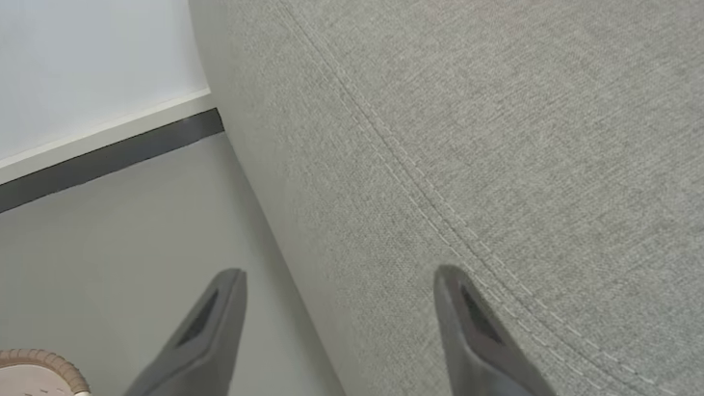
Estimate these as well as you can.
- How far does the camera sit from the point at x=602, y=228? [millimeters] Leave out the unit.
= 151
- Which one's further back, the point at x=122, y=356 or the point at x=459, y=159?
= point at x=122, y=356
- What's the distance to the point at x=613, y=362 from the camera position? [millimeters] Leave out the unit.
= 136
